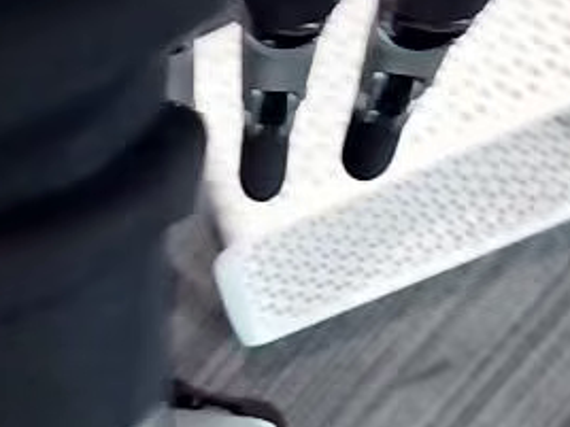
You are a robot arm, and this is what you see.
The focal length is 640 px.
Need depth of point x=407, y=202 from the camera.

about 0.576 m

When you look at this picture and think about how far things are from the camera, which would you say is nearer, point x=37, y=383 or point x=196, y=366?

point x=37, y=383

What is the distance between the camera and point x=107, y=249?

about 0.069 m

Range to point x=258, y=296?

about 0.535 m

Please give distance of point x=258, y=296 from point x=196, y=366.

about 0.100 m

